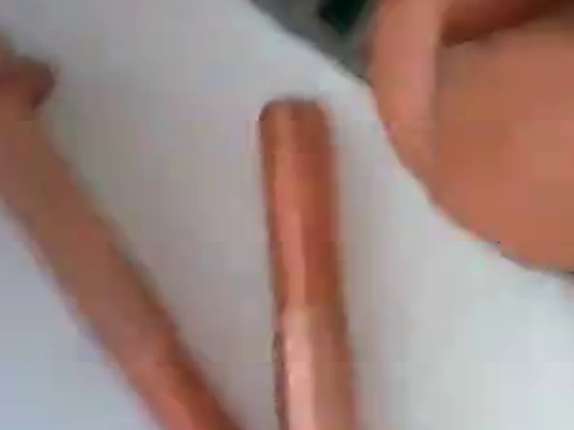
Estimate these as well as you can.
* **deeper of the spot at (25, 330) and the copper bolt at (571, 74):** The spot at (25, 330).
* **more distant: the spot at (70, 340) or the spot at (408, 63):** The spot at (70, 340).
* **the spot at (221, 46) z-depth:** 9.3 inches.
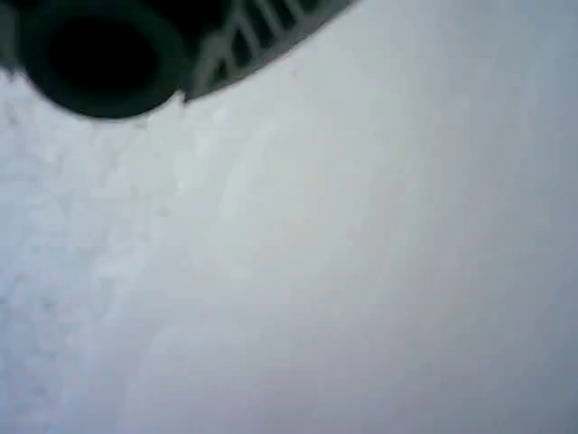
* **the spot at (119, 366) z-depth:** 10.6 inches.
